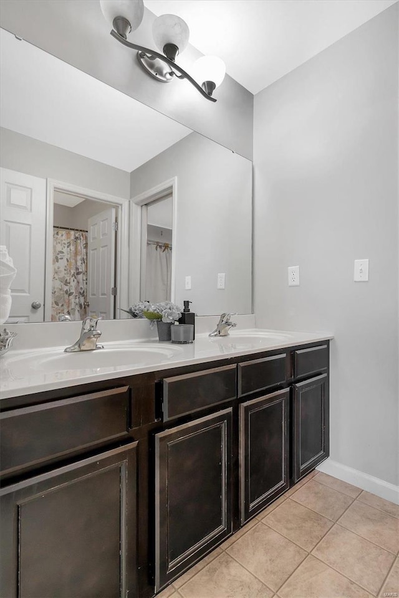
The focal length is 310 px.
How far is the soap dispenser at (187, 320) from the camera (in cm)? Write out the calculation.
Opposite edges: (184, 300), (194, 340)
Actual span: about 20.9 cm
Span in the image = sqrt((194 - 184)^2 + (340 - 300)^2) = 41 px
Distance = focal length * actual span / span in the image = 310 * 20.9 / 41 = 158.0 cm
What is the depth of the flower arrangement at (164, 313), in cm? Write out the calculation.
Opposite edges: (143, 310), (181, 314)
Actual span: about 18.9 cm
Span in the image = sqrt((181 - 143)^2 + (314 - 310)^2) = 38 px
Distance = focal length * actual span / span in the image = 310 * 18.9 / 38 = 154.2 cm
